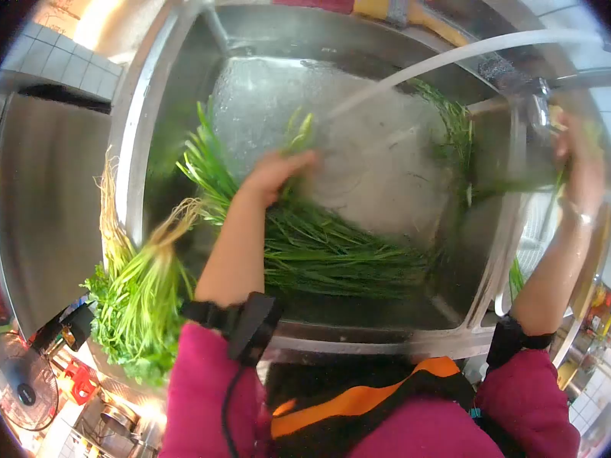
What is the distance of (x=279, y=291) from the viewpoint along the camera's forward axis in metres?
0.370

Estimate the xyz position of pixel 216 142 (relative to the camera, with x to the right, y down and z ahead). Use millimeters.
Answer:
(-144, -141, 342)

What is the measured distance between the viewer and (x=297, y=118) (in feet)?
1.117

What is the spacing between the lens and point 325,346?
11.49 inches

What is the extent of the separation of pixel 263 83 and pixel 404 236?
0.357m

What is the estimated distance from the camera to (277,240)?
367 millimetres

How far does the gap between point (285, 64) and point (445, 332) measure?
53.1cm

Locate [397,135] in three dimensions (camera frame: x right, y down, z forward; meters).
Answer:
(0.167, -0.173, 0.382)

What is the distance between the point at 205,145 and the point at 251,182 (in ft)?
0.405

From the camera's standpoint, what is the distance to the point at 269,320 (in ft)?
0.664

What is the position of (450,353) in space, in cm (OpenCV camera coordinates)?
(25.6, 21.8, 31.1)

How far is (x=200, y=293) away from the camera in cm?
22.8

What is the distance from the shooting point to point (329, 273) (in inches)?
14.37

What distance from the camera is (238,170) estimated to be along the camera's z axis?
0.349m

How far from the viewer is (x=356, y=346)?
0.297 metres
